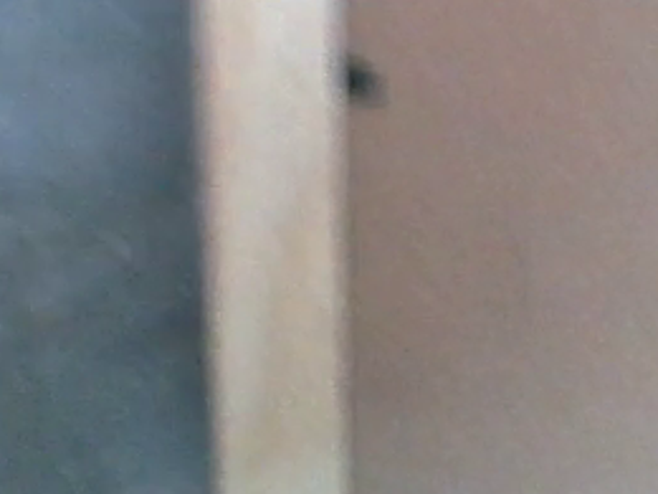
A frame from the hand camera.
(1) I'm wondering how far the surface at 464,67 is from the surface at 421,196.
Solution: 1.8 centimetres
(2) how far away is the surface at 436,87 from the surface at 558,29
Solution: 1.8 centimetres
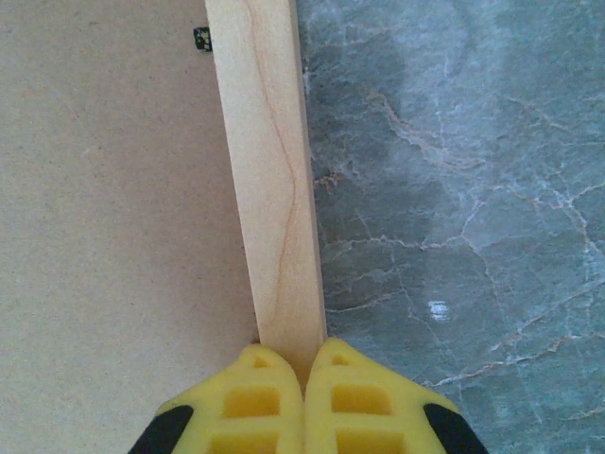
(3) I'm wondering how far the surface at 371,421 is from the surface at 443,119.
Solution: 6.3 centimetres
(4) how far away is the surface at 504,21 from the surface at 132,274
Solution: 10.9 centimetres
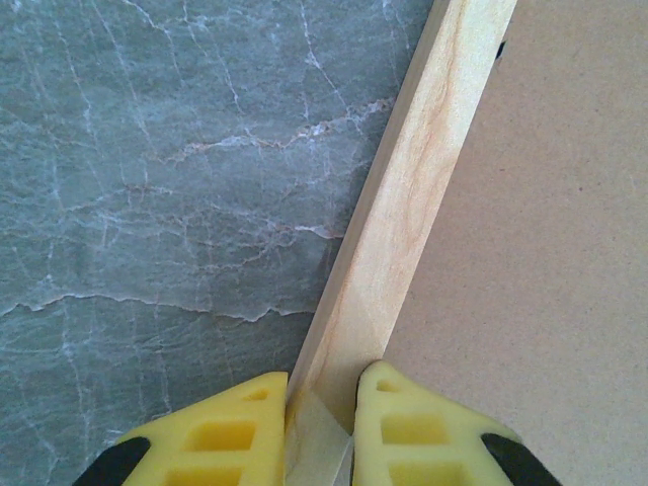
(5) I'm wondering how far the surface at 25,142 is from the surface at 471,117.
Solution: 10.3 centimetres
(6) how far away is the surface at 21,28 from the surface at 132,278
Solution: 6.0 centimetres
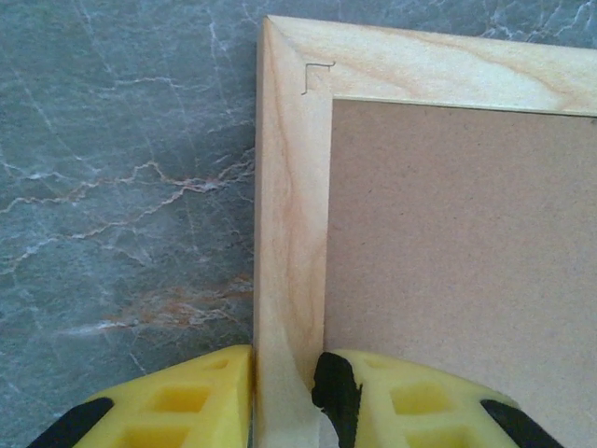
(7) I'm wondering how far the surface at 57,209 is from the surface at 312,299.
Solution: 6.4 centimetres
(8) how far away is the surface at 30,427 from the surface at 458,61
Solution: 14.0 centimetres
